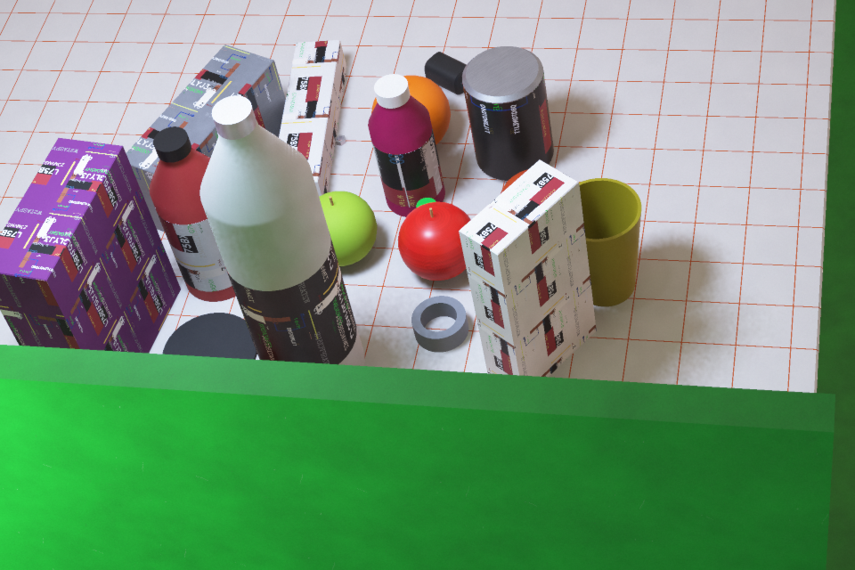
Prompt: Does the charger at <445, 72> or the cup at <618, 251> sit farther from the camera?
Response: the charger

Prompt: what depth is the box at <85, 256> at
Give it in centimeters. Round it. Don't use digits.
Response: one hundred thirty-eight centimetres

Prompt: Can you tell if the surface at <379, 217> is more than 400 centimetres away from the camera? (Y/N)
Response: N

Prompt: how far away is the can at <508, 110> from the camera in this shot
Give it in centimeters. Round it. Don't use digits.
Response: one hundred fifty-one centimetres

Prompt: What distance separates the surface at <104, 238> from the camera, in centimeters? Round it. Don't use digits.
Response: one hundred forty-one centimetres

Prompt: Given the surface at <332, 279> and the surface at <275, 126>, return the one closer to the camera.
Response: the surface at <332, 279>

